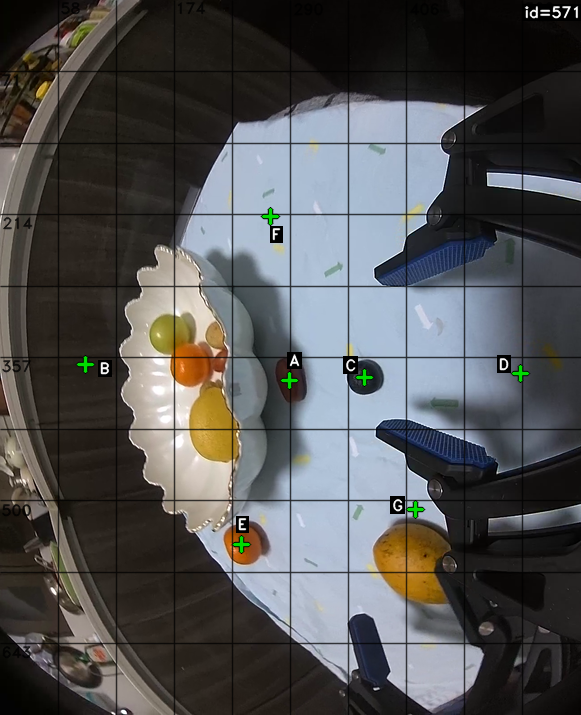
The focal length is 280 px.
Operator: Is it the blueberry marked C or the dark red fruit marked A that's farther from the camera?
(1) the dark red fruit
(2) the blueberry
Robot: (1) the dark red fruit
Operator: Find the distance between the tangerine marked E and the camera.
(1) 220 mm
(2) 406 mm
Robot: (1) 220 mm
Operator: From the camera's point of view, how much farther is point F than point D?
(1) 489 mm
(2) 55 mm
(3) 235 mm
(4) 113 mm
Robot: (4) 113 mm
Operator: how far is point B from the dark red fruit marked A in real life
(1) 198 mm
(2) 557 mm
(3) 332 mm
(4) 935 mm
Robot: (2) 557 mm
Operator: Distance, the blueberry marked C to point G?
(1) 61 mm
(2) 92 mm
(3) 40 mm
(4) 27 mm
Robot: (2) 92 mm
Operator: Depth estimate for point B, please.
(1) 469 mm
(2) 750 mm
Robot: (1) 469 mm
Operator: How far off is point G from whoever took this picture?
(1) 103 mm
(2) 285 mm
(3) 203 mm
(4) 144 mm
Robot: (4) 144 mm
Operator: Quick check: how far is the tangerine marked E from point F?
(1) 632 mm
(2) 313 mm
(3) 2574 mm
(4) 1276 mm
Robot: (2) 313 mm
